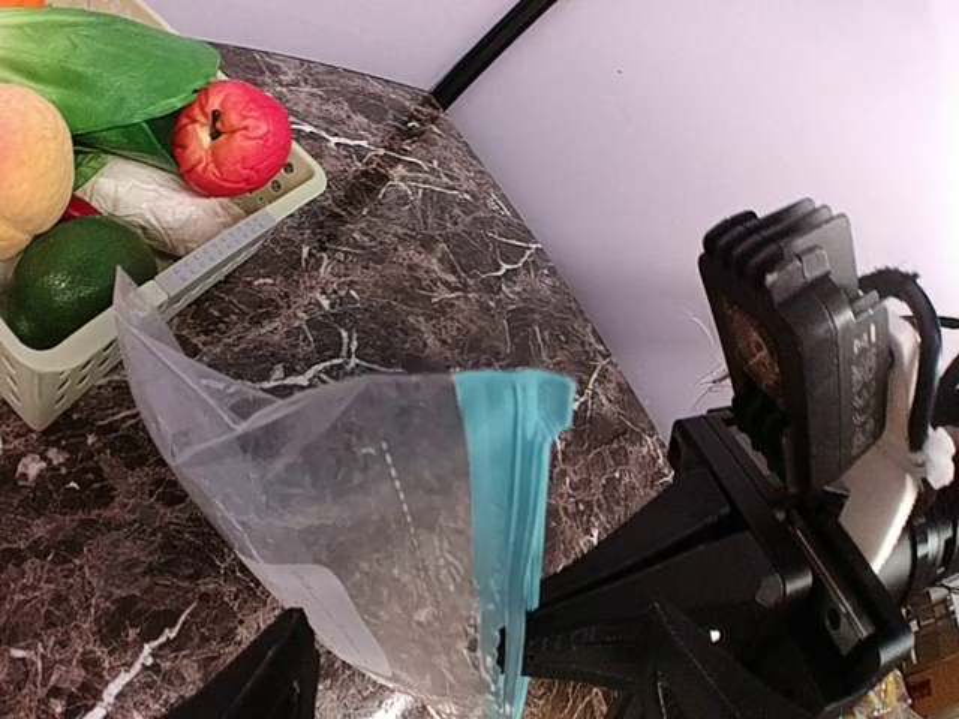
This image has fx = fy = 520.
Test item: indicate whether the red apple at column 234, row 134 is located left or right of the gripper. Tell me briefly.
Easy: left.
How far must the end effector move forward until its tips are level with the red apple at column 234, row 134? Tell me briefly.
It's 18.1 cm.
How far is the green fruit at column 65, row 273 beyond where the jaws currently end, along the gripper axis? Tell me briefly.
10.1 cm ahead.
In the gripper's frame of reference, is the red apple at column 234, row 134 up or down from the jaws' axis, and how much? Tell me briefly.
Move 10.0 cm up.
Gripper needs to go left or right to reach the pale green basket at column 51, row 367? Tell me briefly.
Left.
